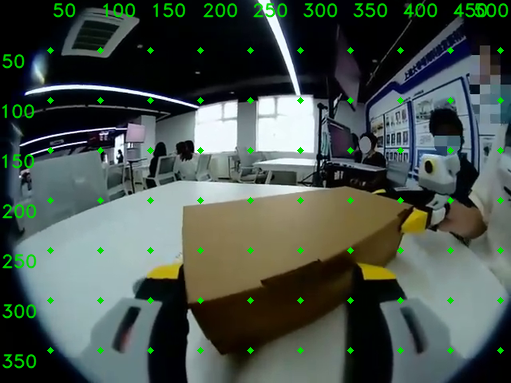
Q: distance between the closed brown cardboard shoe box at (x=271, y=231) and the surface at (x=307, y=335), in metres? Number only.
0.11
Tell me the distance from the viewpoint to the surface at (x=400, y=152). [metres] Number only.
2.31
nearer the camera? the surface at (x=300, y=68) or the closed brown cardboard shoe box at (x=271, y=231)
closed brown cardboard shoe box at (x=271, y=231)
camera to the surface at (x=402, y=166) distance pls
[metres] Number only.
1.94
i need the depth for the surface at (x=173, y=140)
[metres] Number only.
5.22
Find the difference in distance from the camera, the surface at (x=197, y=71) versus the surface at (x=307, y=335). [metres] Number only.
2.64
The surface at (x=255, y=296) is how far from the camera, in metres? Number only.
0.08
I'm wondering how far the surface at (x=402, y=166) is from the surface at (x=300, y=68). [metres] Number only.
2.88
